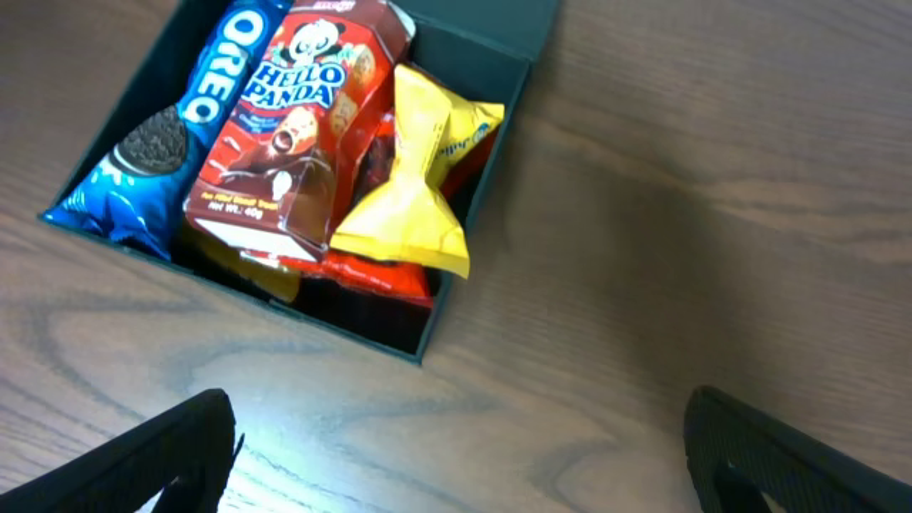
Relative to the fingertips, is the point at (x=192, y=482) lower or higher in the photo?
lower

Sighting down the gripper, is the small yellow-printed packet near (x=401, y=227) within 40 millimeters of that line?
yep

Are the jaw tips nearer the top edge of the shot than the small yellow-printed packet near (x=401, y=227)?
nope

